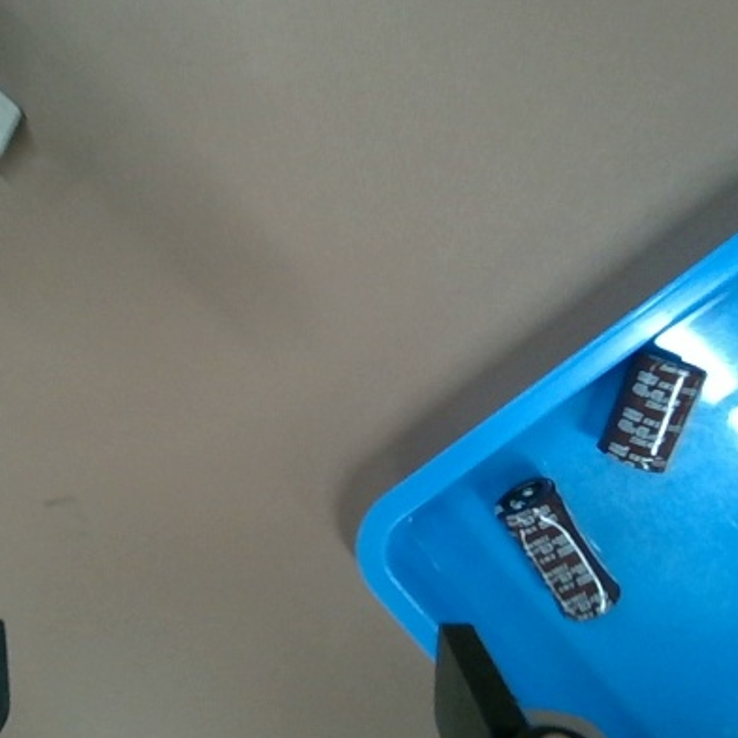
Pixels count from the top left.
Q1. A person facing toward the camera: which side of the dark cylindrical capacitor seen at (531, 511) is the dark-brown cylindrical electrolytic capacitor seen at (661, 386) on for them, left or right?
A1. Left.

Q2. Treating the image as a 2D array with row 0 at the bottom, is the dark-brown cylindrical electrolytic capacitor seen at (661, 386) in a lower-numbered row than the dark cylindrical capacitor seen at (531, 511)?
A2. No.

Q3. If the dark cylindrical capacitor seen at (531, 511) were slid straight up to the top edge of the photo, would it still be in the right half?
A3. Yes.

